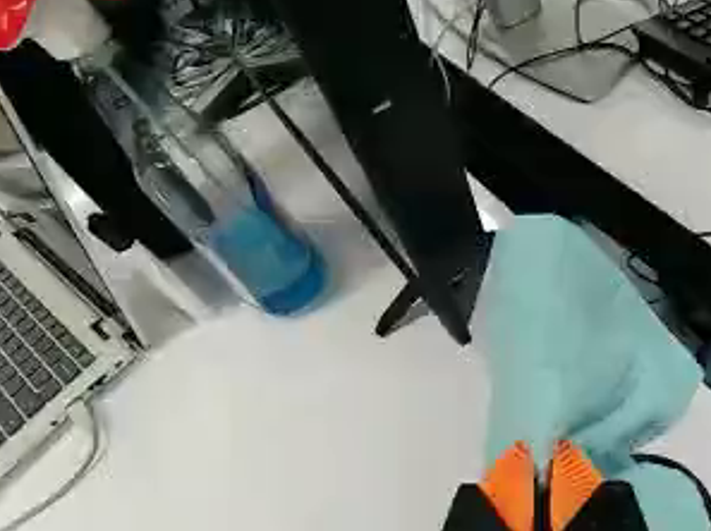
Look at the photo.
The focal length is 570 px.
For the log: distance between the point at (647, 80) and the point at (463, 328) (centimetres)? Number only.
34.7
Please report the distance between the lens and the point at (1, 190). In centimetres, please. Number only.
64.3
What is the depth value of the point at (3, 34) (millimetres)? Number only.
366
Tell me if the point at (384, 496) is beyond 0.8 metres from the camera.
no
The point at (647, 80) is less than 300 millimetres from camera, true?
no
